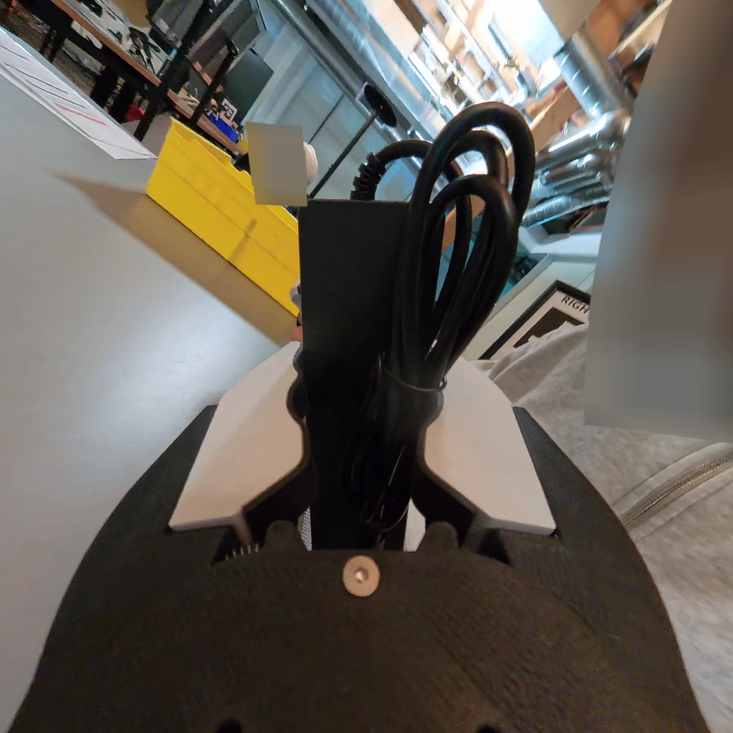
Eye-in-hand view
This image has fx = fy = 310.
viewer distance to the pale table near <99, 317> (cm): 21
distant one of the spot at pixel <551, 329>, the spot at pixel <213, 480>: spot at pixel <551, 329>
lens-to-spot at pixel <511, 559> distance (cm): 6
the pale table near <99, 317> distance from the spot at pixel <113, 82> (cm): 333
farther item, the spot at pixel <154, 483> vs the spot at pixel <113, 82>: spot at pixel <113, 82>
